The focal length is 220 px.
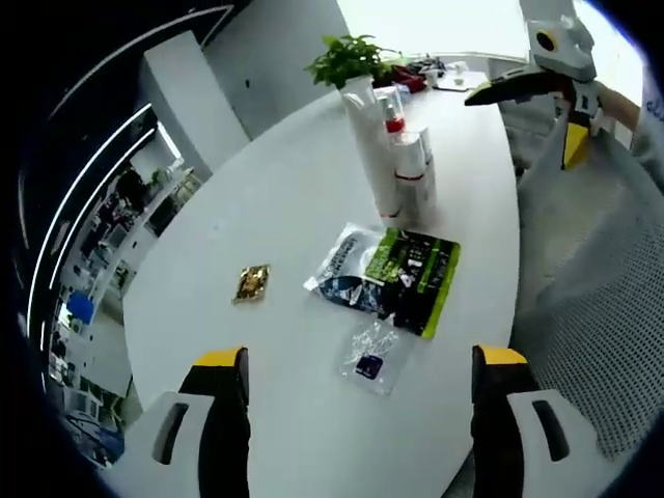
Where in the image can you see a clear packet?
(370,354)

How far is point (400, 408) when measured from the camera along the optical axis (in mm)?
158

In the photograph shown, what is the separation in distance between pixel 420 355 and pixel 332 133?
2.126 ft

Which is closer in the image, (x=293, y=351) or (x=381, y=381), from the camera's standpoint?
(x=381, y=381)

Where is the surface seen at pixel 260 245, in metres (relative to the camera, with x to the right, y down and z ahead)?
(-0.162, -0.018, 0.360)

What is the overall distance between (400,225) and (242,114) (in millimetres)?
3499

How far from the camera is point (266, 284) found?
0.298 metres

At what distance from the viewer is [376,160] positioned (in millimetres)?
199

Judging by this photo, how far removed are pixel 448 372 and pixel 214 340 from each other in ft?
1.023

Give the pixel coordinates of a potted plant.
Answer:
(347, 58)

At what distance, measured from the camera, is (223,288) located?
32.5cm

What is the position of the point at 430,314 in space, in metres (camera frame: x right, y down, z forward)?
(0.075, 0.058, 0.202)

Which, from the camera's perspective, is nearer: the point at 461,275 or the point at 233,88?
the point at 461,275

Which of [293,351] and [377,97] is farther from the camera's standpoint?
[293,351]

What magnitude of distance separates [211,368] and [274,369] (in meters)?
0.165

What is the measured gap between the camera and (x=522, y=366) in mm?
66

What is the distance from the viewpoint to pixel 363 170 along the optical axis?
400mm

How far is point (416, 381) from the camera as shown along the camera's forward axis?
169mm

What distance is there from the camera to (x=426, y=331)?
193mm

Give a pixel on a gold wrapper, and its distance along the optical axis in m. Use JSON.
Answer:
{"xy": [251, 282], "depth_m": 0.310}
